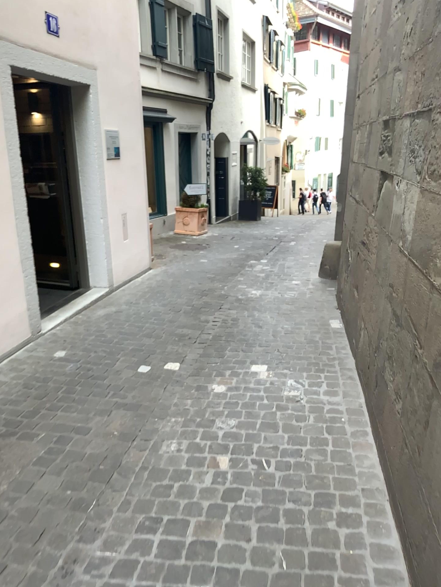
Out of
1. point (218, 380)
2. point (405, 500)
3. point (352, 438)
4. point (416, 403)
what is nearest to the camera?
point (405, 500)

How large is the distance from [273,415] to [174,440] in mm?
599

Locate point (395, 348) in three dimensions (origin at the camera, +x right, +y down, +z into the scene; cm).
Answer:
(79, 25, 222)

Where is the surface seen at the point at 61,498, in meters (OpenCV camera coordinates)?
(-0.71, 0.92, 2.22)

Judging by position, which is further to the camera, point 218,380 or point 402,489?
point 218,380

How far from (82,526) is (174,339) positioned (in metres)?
2.16

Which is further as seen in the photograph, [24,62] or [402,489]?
[24,62]

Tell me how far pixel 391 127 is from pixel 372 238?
69 centimetres

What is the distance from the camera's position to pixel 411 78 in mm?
2279

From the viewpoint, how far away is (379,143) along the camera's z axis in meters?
3.24

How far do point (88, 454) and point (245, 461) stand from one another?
0.80 meters

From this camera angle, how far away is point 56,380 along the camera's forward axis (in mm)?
3301

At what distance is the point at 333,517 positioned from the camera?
6.73 ft

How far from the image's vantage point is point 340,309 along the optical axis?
4.63m

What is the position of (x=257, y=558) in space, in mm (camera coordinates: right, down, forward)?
(137, 987, 1848)

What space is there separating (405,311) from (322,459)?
845mm

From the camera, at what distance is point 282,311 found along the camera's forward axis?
4.81 m

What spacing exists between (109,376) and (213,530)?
5.38 ft

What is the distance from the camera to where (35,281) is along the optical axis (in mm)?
4854

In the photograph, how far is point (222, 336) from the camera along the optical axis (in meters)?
4.19

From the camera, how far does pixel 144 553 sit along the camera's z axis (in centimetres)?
190

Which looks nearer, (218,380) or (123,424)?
(123,424)

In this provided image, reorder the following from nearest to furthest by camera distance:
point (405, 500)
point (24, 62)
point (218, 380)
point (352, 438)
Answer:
point (405, 500), point (352, 438), point (218, 380), point (24, 62)
